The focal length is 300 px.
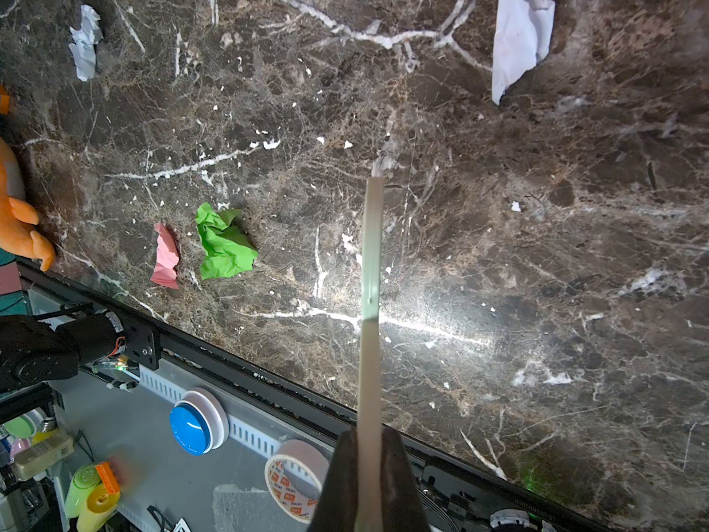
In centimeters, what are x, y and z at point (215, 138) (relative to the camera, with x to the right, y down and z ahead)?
(-15.2, -12.9, 33.8)

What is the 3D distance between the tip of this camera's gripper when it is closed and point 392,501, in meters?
0.029

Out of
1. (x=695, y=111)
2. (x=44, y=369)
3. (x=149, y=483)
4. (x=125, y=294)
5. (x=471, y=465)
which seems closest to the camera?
(x=695, y=111)

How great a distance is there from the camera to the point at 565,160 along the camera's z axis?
205mm

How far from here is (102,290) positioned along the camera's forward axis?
506 mm

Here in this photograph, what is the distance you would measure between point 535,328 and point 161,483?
675 millimetres

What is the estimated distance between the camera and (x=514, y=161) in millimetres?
218

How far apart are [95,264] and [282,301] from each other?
0.372m

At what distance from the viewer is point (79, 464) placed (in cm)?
69.6

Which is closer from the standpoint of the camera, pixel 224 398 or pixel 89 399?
pixel 224 398

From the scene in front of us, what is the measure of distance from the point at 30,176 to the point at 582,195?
2.536ft

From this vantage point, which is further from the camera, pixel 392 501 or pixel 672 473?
pixel 672 473

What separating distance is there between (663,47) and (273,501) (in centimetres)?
57.8

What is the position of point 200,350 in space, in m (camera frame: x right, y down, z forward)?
(-0.217, 0.114, 0.429)

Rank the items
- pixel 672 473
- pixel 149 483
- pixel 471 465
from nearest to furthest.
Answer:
pixel 672 473, pixel 471 465, pixel 149 483

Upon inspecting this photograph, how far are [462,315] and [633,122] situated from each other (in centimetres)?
16.7

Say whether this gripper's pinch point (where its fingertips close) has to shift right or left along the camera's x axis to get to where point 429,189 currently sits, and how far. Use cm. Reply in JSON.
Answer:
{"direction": "right", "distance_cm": 6.0}

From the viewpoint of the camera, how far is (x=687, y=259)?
7.31 inches

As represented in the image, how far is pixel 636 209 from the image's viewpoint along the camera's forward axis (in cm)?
19.3

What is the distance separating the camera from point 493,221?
0.232 meters

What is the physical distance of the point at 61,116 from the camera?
17.73 inches

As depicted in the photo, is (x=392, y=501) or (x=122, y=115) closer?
(x=392, y=501)

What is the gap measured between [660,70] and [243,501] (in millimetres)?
629

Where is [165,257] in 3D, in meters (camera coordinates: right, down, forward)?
(-0.251, -0.009, 0.410)

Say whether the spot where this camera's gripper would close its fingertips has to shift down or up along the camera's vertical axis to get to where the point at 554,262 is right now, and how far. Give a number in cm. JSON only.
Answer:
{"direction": "up", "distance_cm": 5.6}

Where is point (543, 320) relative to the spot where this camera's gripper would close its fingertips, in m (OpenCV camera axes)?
(0.147, -0.013, 0.137)

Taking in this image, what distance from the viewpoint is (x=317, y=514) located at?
6.2 centimetres
